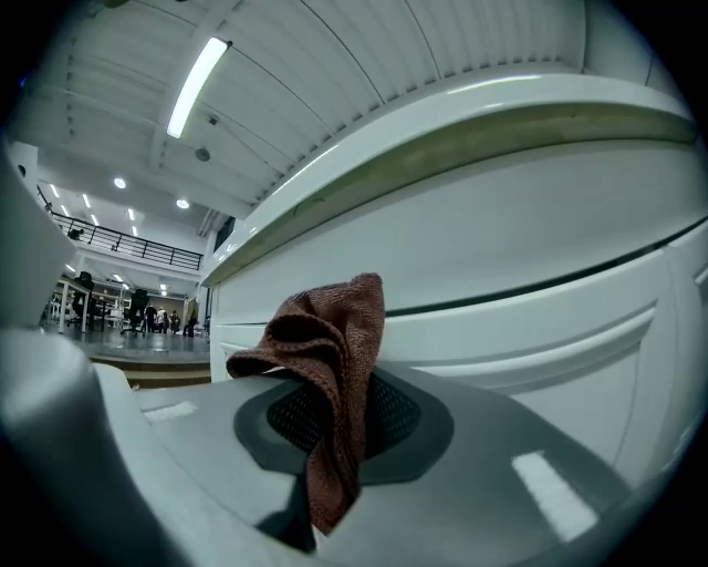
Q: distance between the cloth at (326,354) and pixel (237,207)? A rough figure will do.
About 370 centimeters.
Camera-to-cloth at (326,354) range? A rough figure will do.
About 8 centimeters.
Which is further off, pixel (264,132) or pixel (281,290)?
Pixel (264,132).
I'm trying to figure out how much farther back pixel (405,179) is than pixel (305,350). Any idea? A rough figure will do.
About 4 centimeters.
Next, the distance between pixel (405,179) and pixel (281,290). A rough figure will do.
About 17 centimeters.
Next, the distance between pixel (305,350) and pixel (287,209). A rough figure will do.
About 13 centimeters.
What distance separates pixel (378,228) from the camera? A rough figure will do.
About 13 centimeters.
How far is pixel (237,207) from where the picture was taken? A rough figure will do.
About 270 centimeters.
